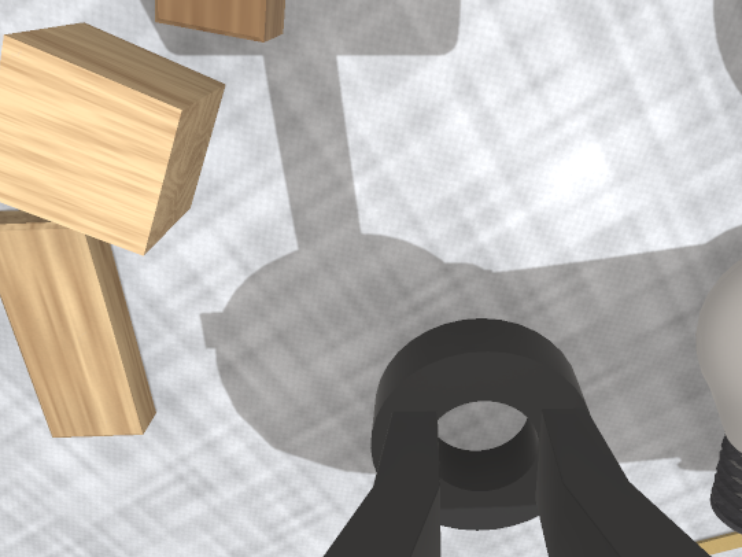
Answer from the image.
aligned with the roll of tape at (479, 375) within 3.5cm? Reply YES or NO. YES
State the distance between the gripper fingertips and the block at (99, 133). about 9.9cm
Is the block at (72, 327) to the gripper's left or to its right? left
Looking at the image, is point (609, 3) situated on the gripper's left or right? right
What two moves in the plane normal to the approach direction would put the TCP in line with point (274, 32)? 4.3cm left / 6.5cm up
